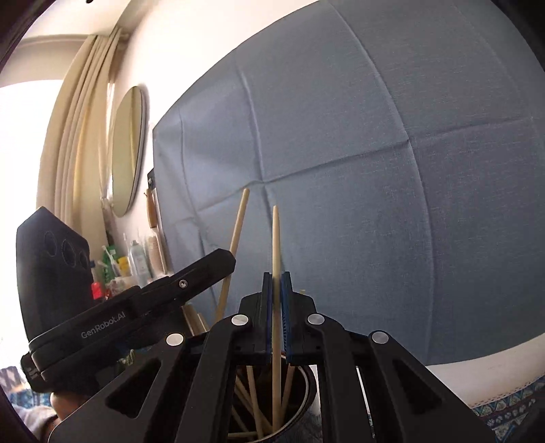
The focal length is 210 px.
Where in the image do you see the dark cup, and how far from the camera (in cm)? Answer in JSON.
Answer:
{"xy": [306, 385], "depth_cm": 10.2}

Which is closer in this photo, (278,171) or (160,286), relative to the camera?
(160,286)

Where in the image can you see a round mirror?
(127,150)

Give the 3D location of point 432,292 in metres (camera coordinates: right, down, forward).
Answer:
(0.190, 0.078, 0.185)

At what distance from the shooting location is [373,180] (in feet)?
0.71

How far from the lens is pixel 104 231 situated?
85.0cm

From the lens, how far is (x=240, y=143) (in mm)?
322

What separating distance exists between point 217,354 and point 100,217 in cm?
120.7

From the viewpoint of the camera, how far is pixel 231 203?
0.35 meters

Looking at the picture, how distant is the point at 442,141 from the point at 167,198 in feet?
1.84

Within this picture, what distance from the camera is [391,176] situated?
0.663 ft

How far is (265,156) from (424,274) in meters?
0.27

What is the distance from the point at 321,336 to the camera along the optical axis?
0.07 meters

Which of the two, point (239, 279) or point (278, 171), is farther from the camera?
point (239, 279)

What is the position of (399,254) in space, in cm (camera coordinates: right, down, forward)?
(14.6, 3.2, 20.8)

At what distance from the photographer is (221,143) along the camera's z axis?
348 millimetres

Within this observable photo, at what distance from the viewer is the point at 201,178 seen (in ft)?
1.28

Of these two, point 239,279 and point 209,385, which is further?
point 239,279
